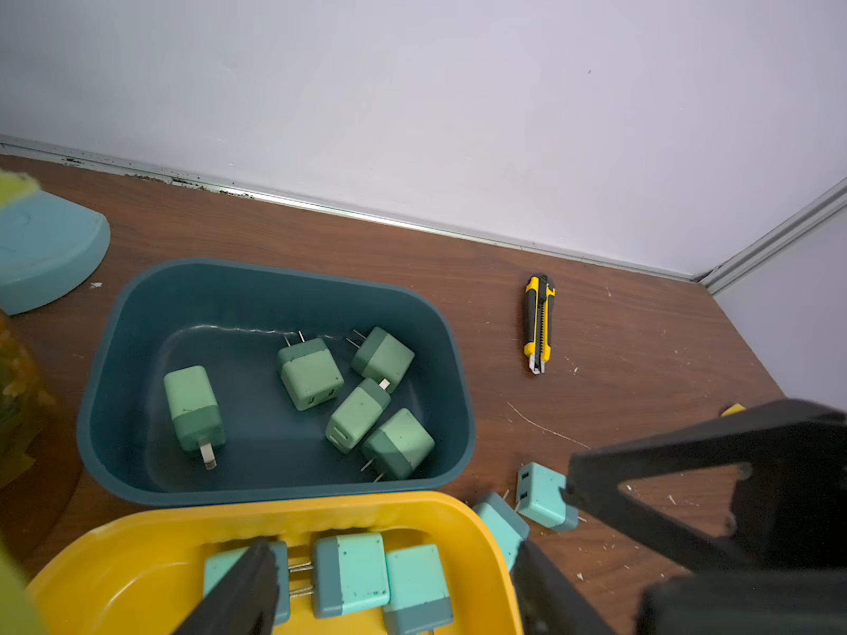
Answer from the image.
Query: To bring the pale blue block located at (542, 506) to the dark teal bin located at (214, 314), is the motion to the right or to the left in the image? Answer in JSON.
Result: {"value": "left"}
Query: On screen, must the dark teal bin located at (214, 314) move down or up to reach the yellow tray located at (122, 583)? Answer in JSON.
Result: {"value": "down"}
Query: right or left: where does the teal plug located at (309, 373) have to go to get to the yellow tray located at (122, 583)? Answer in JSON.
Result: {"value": "left"}
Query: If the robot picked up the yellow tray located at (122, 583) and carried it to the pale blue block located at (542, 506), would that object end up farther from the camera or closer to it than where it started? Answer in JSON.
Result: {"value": "farther"}
